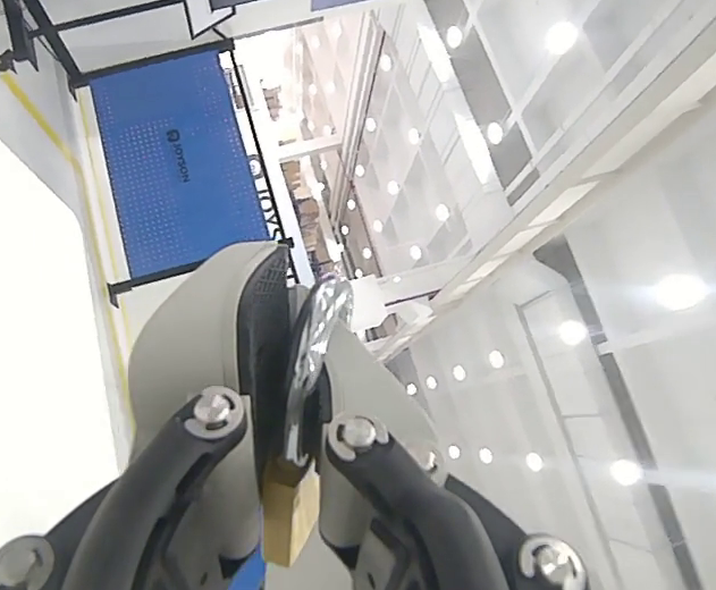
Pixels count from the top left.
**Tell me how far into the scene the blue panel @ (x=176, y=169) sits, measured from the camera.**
3.36 meters.

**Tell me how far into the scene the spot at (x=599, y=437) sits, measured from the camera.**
5.95 meters.

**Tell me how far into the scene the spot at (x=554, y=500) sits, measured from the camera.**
6.39 meters.

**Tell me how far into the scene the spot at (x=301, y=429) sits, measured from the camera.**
0.12 meters.

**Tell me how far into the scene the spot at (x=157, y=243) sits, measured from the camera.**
3.29 meters.

